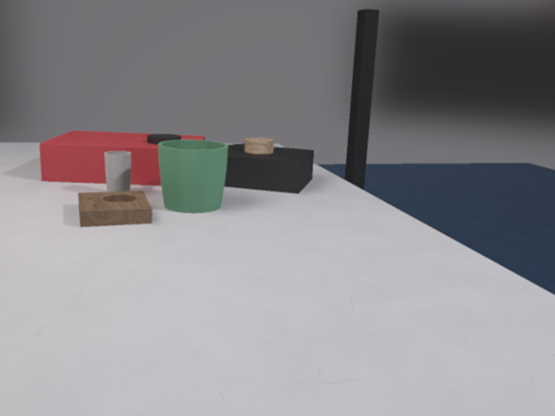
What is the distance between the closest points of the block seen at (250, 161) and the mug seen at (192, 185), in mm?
42
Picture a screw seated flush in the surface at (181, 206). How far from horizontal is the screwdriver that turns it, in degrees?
8
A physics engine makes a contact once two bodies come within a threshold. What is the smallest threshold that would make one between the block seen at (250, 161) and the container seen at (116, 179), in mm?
120
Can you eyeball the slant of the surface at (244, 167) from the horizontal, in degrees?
90
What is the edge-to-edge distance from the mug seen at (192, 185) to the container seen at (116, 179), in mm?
49
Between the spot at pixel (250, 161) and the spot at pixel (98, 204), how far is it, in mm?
239
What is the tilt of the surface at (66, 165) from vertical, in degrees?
0
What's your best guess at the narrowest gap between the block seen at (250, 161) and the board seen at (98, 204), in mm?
140
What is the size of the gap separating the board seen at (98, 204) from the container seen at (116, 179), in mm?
36
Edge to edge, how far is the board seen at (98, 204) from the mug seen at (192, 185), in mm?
21
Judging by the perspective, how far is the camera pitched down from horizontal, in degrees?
15
